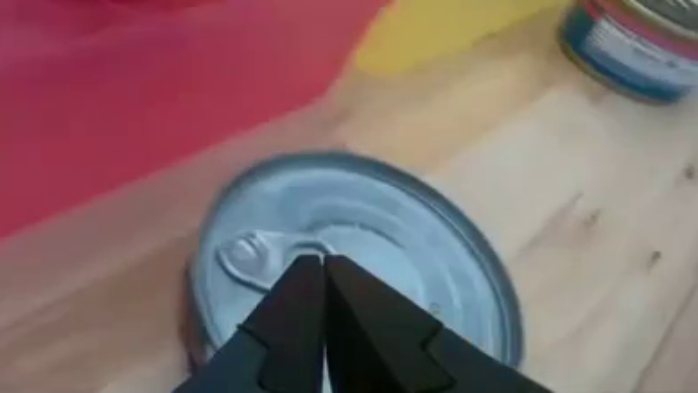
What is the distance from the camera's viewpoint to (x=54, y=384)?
138 mm

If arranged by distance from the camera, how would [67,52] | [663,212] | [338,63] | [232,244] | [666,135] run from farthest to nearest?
[666,135], [663,212], [338,63], [232,244], [67,52]

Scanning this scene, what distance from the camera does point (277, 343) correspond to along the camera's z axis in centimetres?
7.0

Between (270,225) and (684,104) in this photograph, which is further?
(684,104)

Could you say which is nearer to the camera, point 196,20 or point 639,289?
point 196,20

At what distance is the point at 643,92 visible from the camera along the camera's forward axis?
33.3 cm

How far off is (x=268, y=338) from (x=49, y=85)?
88 millimetres

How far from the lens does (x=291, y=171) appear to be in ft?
0.526

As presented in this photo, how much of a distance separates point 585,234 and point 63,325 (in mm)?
199

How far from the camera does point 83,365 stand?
0.143 metres

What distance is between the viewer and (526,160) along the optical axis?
0.268 m

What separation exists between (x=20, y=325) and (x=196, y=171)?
7.6 centimetres

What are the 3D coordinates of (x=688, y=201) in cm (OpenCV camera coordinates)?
(15.5, 0.2, 28.9)

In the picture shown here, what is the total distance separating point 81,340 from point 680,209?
10.26 inches

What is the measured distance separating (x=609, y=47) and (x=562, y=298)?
17.0 centimetres

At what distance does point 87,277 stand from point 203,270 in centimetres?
4.6

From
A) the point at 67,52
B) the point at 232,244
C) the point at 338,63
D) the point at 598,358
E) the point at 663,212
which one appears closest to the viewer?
the point at 67,52

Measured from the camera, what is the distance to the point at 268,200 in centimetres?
15.3

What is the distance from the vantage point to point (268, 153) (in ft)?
0.703

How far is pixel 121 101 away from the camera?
147mm

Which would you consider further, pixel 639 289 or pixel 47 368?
pixel 639 289

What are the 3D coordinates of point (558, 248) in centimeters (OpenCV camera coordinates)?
(8.0, 2.0, 23.7)

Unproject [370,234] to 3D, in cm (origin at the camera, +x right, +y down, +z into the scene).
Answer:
(0.5, 1.0, 15.6)
